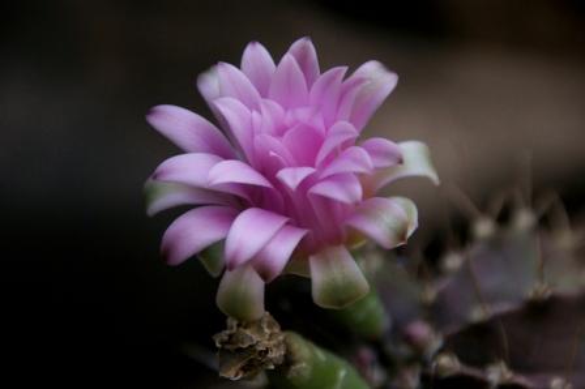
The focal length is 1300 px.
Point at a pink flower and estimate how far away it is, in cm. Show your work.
Position in the image: (282, 176)
Edge pixels: (167, 260), (395, 85)
Size in the image = √((395 - 167)² + (260 - 85)²) = 287 px
Real size ≈ 3.7 cm
Distance = focal length · real size / size in the image = 1300 · 3.7 / 287 = 16.8 cm
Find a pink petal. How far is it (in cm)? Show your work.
Position in the image: (189, 131)
Edge pixels: (150, 111), (233, 153)
Size in the image = √((233 - 150)² + (153 - 111)²) = 93 px
Real size ≈ 1.2 cm
Distance = focal length · real size / size in the image = 1300 · 1.2 / 93 = 16.8 cm
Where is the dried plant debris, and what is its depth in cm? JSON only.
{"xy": [250, 347], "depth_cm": 17.0}
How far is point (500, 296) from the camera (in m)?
0.231
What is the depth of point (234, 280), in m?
0.164
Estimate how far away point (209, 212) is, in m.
0.169
